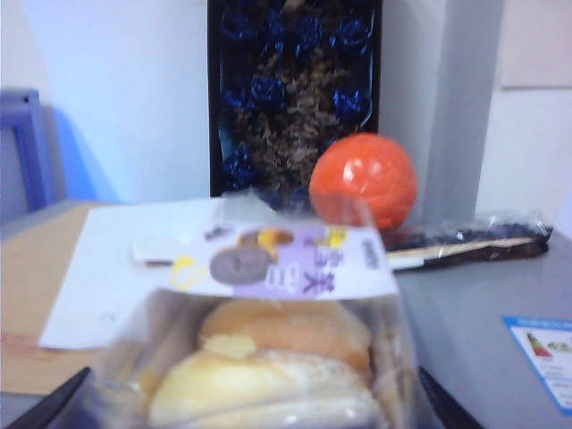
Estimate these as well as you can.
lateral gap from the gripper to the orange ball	Right 56 mm
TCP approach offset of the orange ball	186 mm
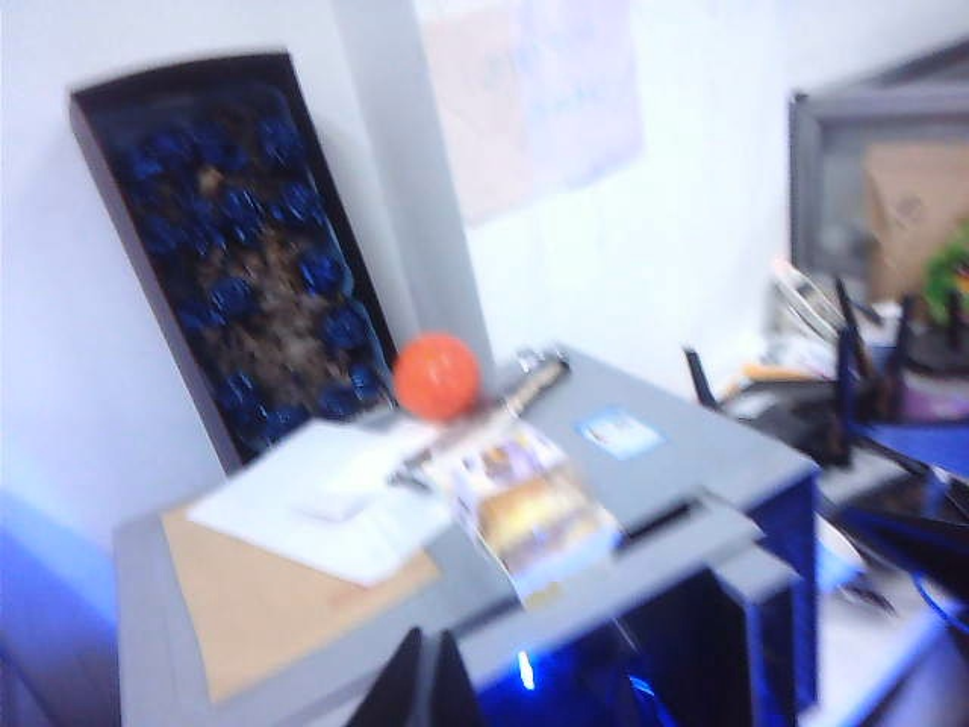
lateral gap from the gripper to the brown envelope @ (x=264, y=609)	Left 141 mm
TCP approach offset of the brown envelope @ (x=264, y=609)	241 mm
